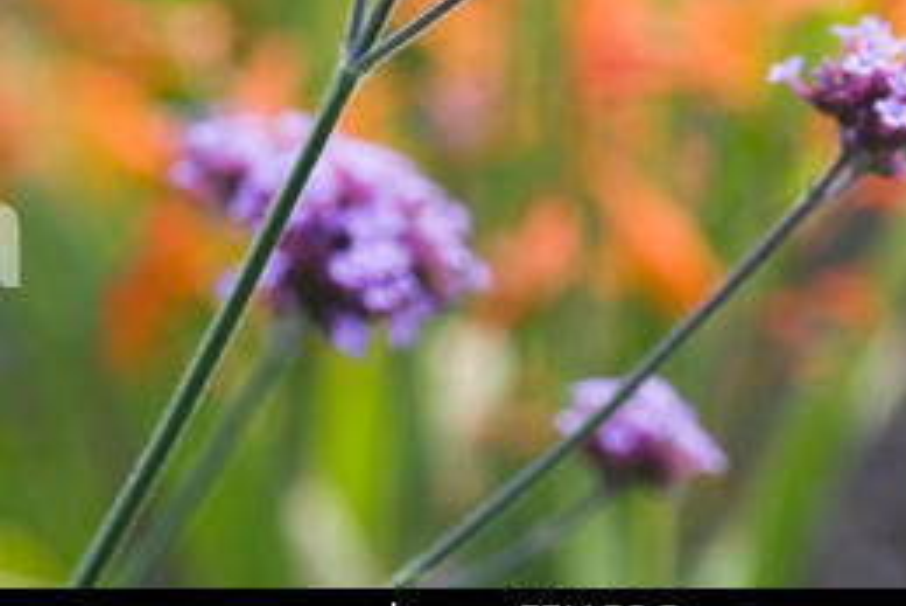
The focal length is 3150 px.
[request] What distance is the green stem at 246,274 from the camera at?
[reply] 0.325m
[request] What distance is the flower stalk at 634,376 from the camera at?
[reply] 0.345m
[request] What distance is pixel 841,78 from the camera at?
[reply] 0.356m
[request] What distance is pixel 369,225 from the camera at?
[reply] 0.382m
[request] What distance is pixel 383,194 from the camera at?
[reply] 0.392m
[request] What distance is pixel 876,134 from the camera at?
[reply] 0.353m
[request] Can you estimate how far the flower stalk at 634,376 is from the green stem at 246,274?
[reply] 0.047m
